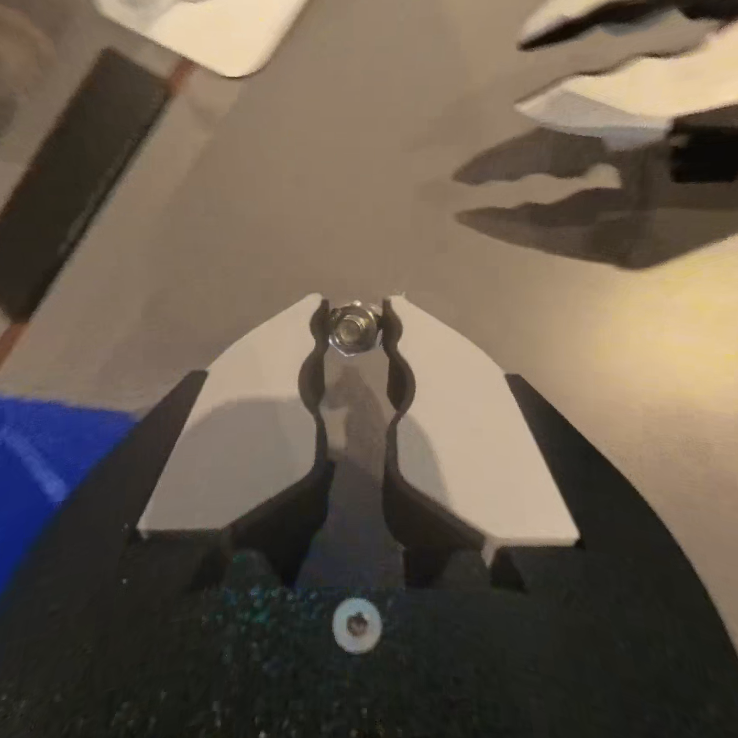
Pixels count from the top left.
How far away does the spot at pixel (x=676, y=410) sit from the point where this was shot?
A: 32.1 centimeters
B: 22.6 centimeters
Answer: B
Tell me if the spot at pixel (x=44, y=344) is beyond 60 centimeters from the camera.
A: No
B: Yes
Answer: A
Tell me the distance from the camera to the spot at pixel (x=53, y=453).
A: 47.9 centimeters
B: 21.9 centimeters
C: 32.4 centimeters
D: 14.8 centimeters
Answer: B
how far between the spot at pixel (x=26, y=371) and the spot at pixel (x=558, y=26)
A: 15.6 centimeters
B: 26.3 centimeters
C: 44.4 centimeters
Answer: C
what is distance of the spot at pixel (x=558, y=26) to the camera
A: 10.7 centimeters
B: 16.0 centimeters
C: 4.7 centimeters
D: 7.1 centimeters
Answer: B
